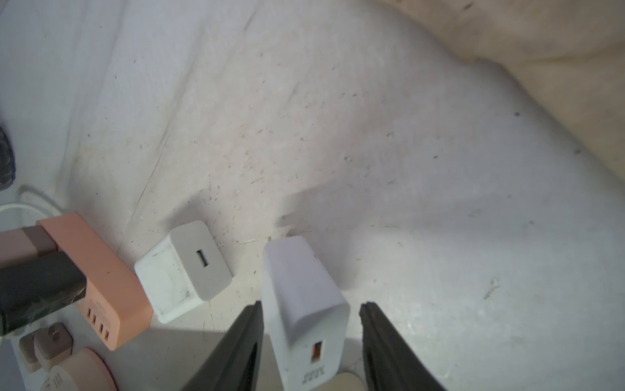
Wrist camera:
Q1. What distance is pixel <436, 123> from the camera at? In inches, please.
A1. 4 in

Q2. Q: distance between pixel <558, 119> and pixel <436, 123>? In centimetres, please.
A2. 4 cm

